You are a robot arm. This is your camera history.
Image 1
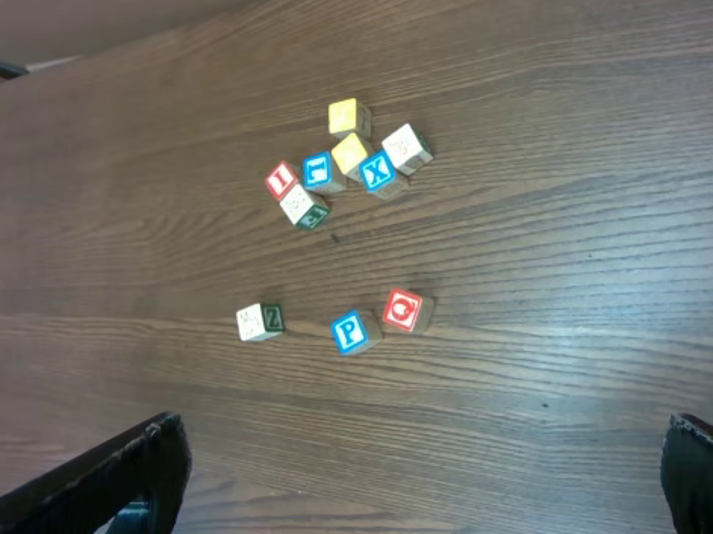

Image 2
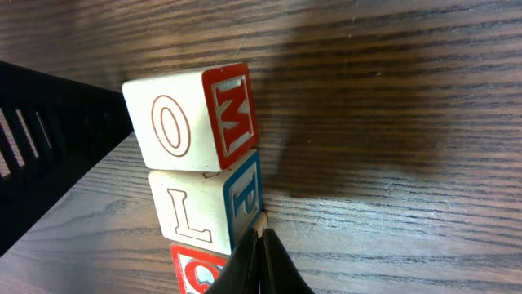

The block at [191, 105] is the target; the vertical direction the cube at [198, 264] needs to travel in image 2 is up.
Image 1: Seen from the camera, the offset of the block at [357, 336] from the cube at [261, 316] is 10 cm right, 1 cm down and 5 cm back.
